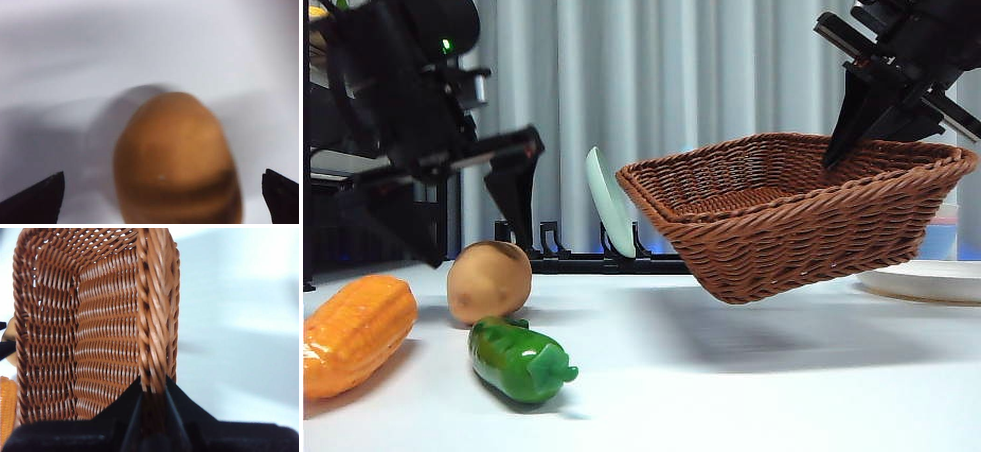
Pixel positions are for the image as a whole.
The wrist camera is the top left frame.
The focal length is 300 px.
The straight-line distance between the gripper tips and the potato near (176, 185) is 0.7 cm.
